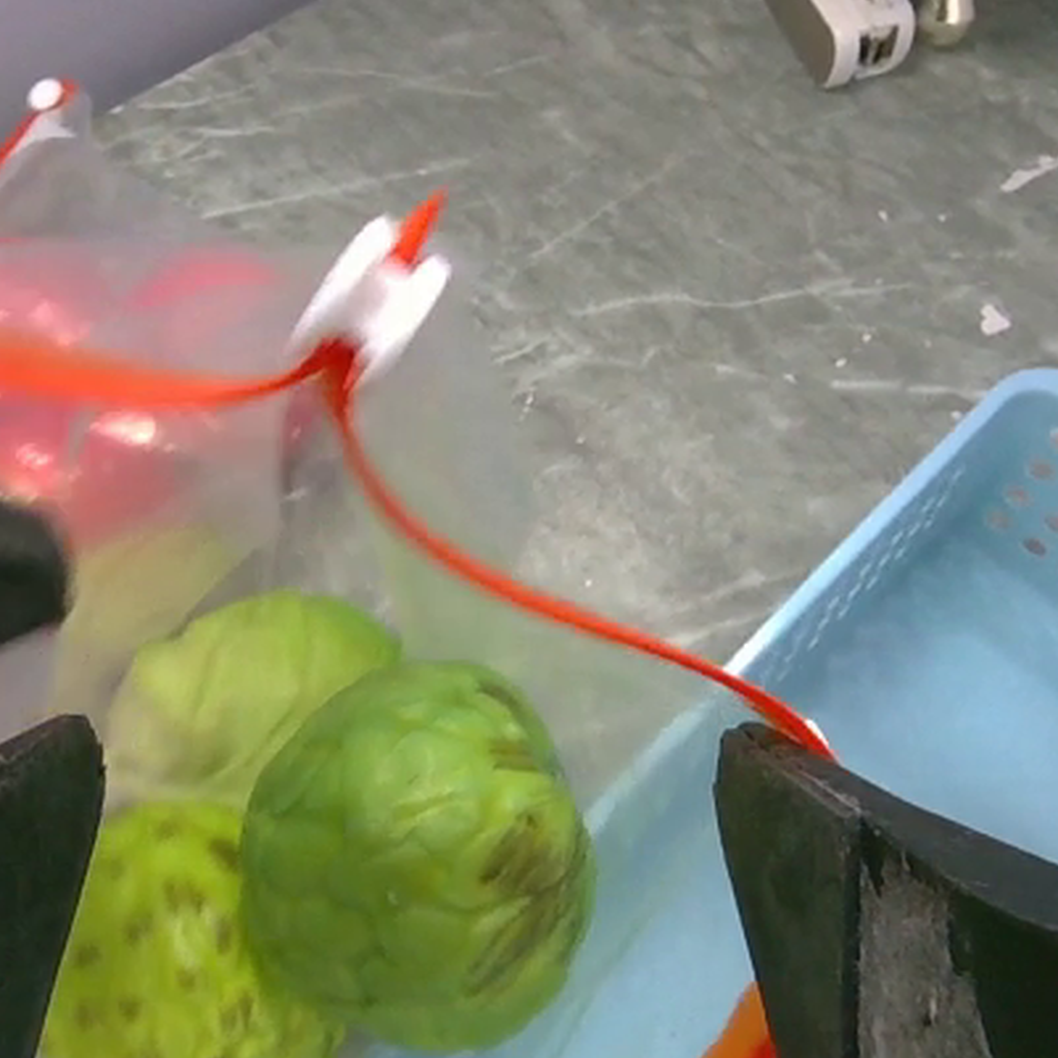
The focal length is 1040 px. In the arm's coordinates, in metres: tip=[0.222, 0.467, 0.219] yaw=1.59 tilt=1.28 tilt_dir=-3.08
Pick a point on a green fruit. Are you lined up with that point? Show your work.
Green fruit: pixel (418, 874)
Going straight down, the gripper lands at: (446, 777)
Gap right in the picture ≈ -0.005 m
Gap up in the picture ≈ -0.016 m
Picture right, in the arm's axes = (cos(yaw), sin(yaw)) = (cos(1.59), sin(1.59)) = (-0.019, 1.000)
Picture up, in the arm's axes = (-sin(yaw), cos(yaw)) = (-1.000, -0.019)
Move = gap right × picture right + gap up × picture up = -0.005 × (-0.019, 1.000) + (-0.016) × (-1.000, -0.019) = (0.016, -0.005) m
Target = tip + move = (0.222, 0.467) + (0.016, -0.005) = (0.238, 0.462) m
Length of the move = √(0.016² + (-0.005)²) = 0.017 m
Lined up (within 0.02 m)? 0.017 < 0.02, so yes
